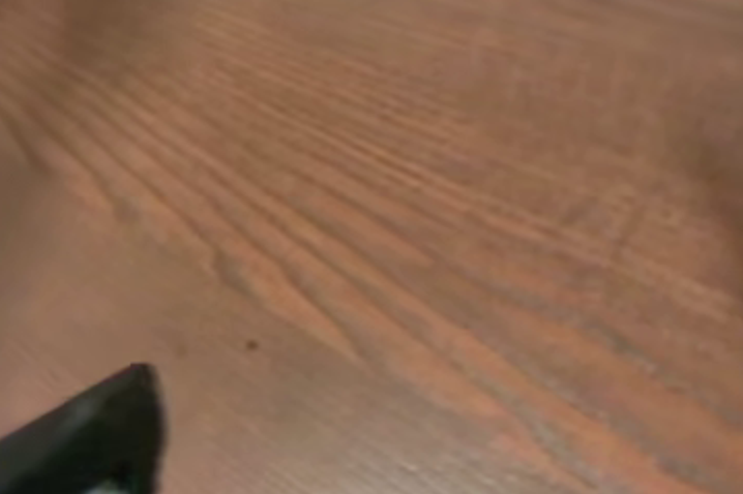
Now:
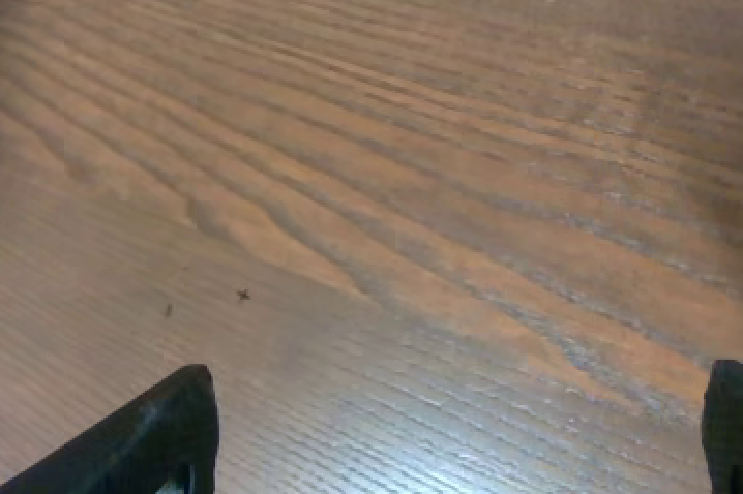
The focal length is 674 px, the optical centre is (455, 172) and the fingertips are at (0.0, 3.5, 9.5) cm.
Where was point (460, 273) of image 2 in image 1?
[449, 349]
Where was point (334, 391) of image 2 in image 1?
[320, 445]
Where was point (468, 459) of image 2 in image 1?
out of view
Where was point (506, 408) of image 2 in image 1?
[473, 480]
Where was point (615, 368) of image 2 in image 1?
[577, 456]
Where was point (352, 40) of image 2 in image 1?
[381, 126]
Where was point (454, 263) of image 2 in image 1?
[444, 339]
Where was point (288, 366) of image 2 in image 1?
[283, 417]
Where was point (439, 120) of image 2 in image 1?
[448, 207]
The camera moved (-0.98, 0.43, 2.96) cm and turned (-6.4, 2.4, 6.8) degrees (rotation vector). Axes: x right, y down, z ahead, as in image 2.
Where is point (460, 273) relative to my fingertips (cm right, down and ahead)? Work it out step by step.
In image 1: (449, 349)
Lens distortion: small
With the camera's turn undone = (449, 349) rotated by (6.4, -2.4, -6.8) degrees = (437, 272)
Parallax in x = 437 − 460 = -23 px
Pixels from centre = 437 − 455 = -18 px
Depth = (focal length × move right − pixels from centre × move ahead) ÷ parallax = (674 × (-0.98) − (-18) × 2.96) ÷ (-23) = (-660.52 − (-53.28)) ÷ (-23) = -607.24 ÷ (-23) = 26.4 cm
Right of the camera = (x − centre x) × depth ÷ focal length = (460 − 455) × 26.4 ÷ 674 = 0.2 cm
Down from the camera = (y − centre y) × depth ÷ focal length = (273 − 172) × 26.4 ÷ 674 = 4.0 cm
From the fingertips = (right, down, depth) − fingertips = (0.2, 4.0, 26.4) − (0.0, 3.5, 9.5) = (0.2, 0.5, 16.9) cm
If I closed now, would that point be between the fingertips? no
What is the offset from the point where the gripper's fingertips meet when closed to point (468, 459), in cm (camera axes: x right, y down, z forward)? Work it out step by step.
In image 1: out of view, so can't triangulate
Depth ≈ 23.5 cm
Right of the camera = (x − centre x) × depth ÷ focal length = (468 − 455) × 23.5 ÷ 674 = 0.5 cm
Down from the camera = (y − centre y) × depth ÷ focal length = (459 − 172) × 23.5 ÷ 674 = 10.0 cm
From the fingertips = (right, down, depth) − fingertips = (0.5, 10.0, 23.5) − (0.0, 3.5, 9.5) = (0.5, 6.5, 14.0) cm
If I closed now, would that point be between the fingertips? no
